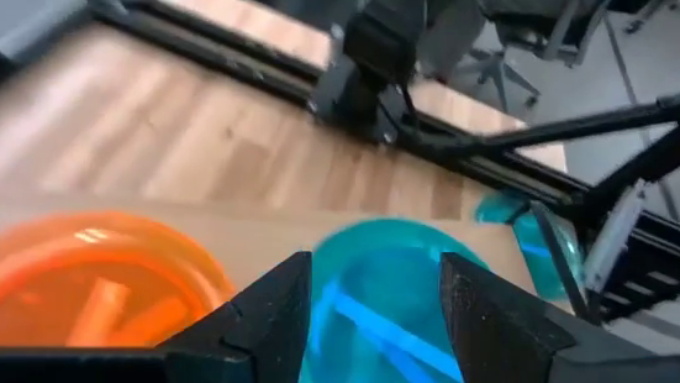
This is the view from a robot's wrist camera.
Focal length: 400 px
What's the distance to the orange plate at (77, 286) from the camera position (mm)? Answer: Depth: 205 millimeters.
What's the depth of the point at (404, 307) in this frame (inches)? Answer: The point at (404, 307) sits about 9.9 inches away.
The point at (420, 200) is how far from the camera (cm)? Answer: Roughly 52.0 centimeters from the viewpoint.
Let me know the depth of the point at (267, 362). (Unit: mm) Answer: The camera is 62 millimeters from the point at (267, 362).
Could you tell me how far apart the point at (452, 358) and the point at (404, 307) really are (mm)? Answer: I'd say 41 millimeters.
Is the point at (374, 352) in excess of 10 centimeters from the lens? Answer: Yes.
